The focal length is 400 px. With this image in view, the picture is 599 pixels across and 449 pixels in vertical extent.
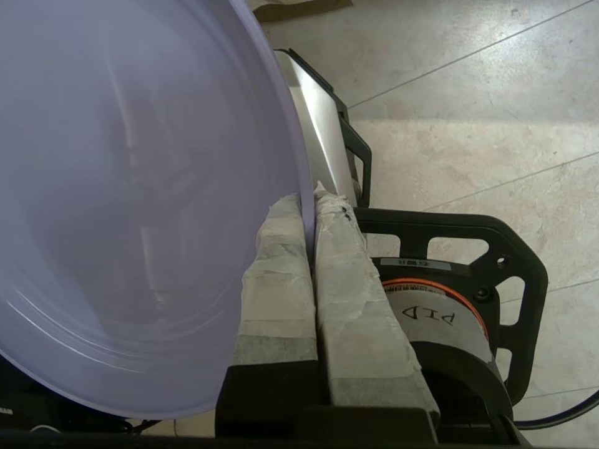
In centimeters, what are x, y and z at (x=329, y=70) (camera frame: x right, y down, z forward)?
(7.6, -39.3, 102.9)

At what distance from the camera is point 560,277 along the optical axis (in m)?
1.092

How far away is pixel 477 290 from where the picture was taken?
0.226m

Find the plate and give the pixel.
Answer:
(80, 199)

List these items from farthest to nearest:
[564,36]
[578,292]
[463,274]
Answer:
[578,292], [564,36], [463,274]

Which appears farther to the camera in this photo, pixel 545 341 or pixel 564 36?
pixel 545 341

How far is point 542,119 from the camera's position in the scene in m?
0.977

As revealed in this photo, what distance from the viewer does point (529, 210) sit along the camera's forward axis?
3.448 feet

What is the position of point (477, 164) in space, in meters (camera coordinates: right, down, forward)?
(0.447, -0.152, 1.037)

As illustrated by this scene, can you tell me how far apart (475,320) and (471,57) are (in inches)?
36.46

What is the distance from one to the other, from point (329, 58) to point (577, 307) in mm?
931

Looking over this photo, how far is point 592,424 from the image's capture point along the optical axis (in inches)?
48.48

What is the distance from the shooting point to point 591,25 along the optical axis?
2.964ft

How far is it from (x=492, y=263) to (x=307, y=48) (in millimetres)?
916

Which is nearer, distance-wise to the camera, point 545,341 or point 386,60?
point 386,60

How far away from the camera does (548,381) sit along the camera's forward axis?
120.2 centimetres

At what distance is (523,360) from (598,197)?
37.87 inches

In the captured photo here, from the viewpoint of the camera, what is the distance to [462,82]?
98.2 centimetres
